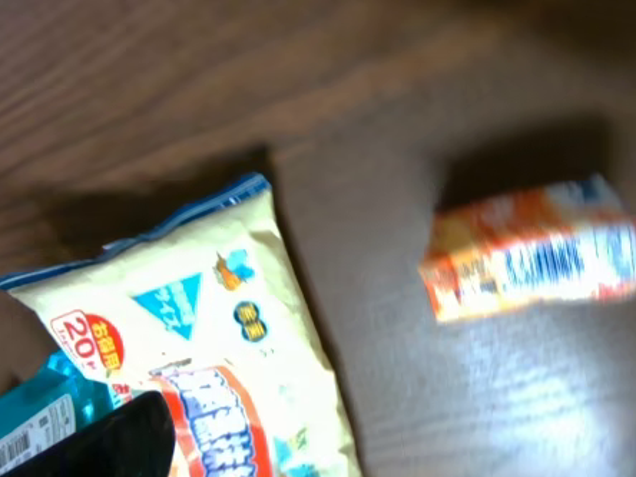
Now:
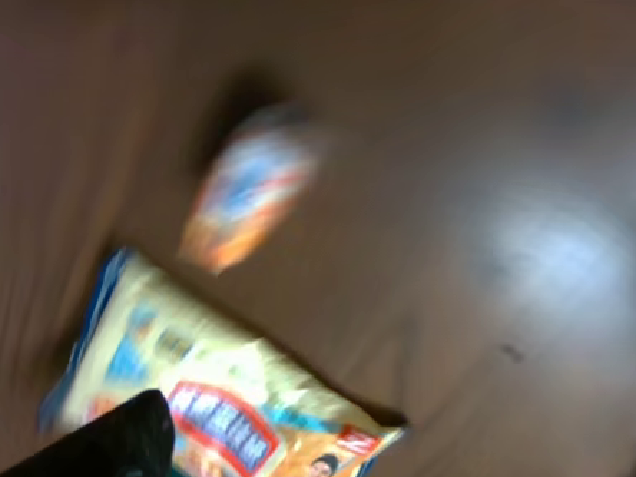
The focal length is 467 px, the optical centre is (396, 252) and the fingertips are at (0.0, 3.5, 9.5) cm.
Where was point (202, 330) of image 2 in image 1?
[292, 328]
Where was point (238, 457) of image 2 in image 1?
out of view
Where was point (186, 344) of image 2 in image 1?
[261, 331]
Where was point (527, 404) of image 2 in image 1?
out of view
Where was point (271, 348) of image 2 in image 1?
[338, 389]
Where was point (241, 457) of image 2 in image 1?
out of view
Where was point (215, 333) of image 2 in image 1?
[303, 336]
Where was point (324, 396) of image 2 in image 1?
[354, 471]
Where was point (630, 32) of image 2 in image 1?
out of view
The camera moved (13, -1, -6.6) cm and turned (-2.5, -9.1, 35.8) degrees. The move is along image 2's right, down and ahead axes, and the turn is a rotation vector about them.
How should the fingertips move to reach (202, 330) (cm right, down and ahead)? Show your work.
In image 1: (292, 328)
Lens distortion: small
With the camera's turn undone = (292, 328) rotated by (2.5, 9.1, -35.8) degrees = (420, 331)
Shift in x = 420 − 202 = 218 px
Pixels from centre = 420 − 396 = 24 px
Depth = (focal length × move right − pixels from centre × move ahead) ÷ shift = (467 × 13 − 24 × (-6.6)) ÷ 218 = (6071 − (-158.4)) ÷ 218 = 6229.4 ÷ 218 = 28.6 cm
Right of the camera = (x − centre x) × depth ÷ focal length = (202 − 396) × 28.6 ÷ 467 = -11.9 cm
Down from the camera = (y − centre y) × depth ÷ focal length = (330 − 252) × 28.6 ÷ 467 = 4.8 cm
Offset = (right, down, depth) − fingertips = (-11.9, 4.8, 28.6) − (0.0, 3.5, 9.5) = (-11.9, 1.3, 19.1) cm
Would the fingertips close on that exact spot? no
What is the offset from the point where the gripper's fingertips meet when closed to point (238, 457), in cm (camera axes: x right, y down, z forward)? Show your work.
In image 1: out of view, so can't triangulate
Estimated depth ≈ 31.2 cm
Right of the camera ≈ -10.7 cm
Down from the camera ≈ 13.8 cm
Offset = (right, down, depth) − fingertips = (-10.7, 13.8, 31.2) − (0.0, 3.5, 9.5) = (-10.7, 10.3, 21.7) cm
Would the fingertips close on that exact spot? no
